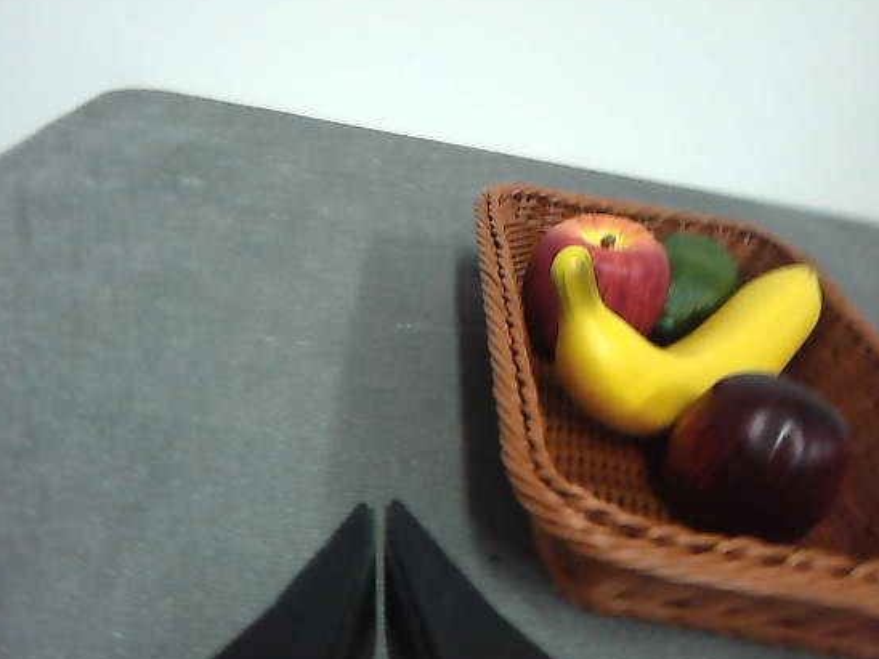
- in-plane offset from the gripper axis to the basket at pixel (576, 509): 5.7 centimetres right; 4.9 centimetres down.
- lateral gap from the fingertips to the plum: 13.1 centimetres right.
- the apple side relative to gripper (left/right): Right.
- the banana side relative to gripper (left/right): Right.
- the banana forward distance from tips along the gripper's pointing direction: 18.1 centimetres.
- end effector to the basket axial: 8.0 centimetres.
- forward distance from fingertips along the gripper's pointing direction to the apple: 22.8 centimetres.
